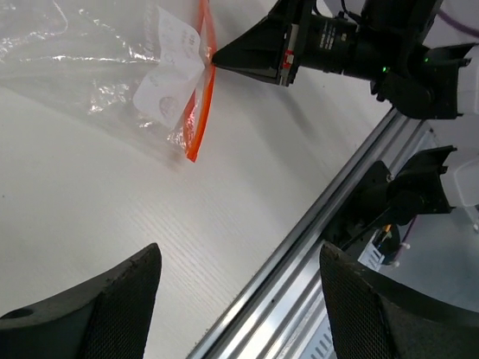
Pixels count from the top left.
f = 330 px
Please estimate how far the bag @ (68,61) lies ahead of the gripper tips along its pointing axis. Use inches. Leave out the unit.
10.3
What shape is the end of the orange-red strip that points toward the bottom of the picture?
It narrows to a point.
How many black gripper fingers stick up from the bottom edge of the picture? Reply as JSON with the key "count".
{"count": 2}
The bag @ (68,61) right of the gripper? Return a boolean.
false
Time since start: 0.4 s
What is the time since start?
0.4 s
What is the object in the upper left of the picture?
It is a clear plastic bag.
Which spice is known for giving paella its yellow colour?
Saffron
